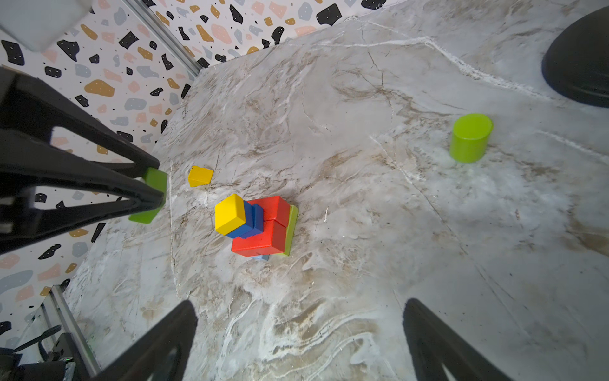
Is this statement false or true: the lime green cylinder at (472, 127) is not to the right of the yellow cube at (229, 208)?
False

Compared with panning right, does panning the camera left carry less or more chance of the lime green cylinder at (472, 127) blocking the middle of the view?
Less

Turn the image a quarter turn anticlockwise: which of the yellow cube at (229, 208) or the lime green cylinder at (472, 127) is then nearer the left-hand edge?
The lime green cylinder

